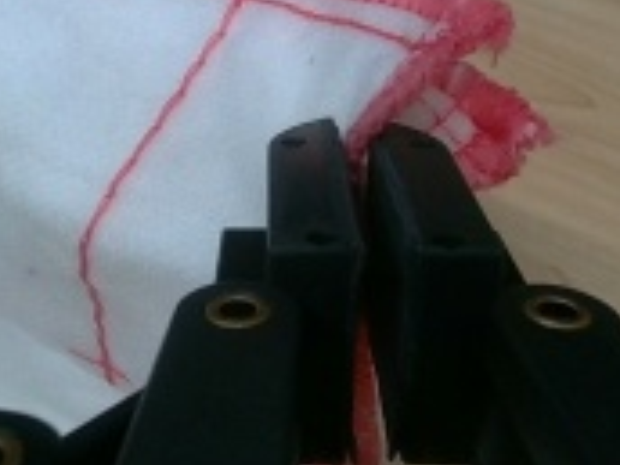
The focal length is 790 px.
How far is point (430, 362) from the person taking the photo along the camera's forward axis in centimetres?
7.7

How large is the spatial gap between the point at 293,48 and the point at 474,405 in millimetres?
58

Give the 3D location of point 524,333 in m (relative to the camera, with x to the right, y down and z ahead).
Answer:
(0.018, 0.009, 0.070)

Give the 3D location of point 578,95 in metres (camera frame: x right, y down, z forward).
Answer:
(0.081, -0.042, 0.239)

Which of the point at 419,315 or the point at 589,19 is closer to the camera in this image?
the point at 419,315

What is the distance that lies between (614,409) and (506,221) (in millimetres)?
158

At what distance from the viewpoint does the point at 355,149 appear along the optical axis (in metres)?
0.100

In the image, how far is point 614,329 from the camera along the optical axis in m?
0.070

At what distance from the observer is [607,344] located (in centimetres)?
6.8

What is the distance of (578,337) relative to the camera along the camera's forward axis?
69mm

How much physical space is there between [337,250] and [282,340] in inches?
0.44

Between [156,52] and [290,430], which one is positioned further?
[156,52]

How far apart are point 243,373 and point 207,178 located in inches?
1.86

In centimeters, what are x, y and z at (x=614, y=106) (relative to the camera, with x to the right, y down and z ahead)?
(9.1, -3.8, 23.6)

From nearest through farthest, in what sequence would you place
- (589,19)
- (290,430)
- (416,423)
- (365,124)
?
(290,430) → (416,423) → (365,124) → (589,19)

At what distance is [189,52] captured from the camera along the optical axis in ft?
0.378

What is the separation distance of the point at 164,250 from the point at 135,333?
19 millimetres

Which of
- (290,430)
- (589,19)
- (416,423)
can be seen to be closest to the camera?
(290,430)

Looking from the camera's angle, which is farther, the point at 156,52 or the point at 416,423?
the point at 156,52

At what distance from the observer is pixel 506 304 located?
0.074m

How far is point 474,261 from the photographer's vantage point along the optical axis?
0.241ft

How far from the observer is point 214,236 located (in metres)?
0.103
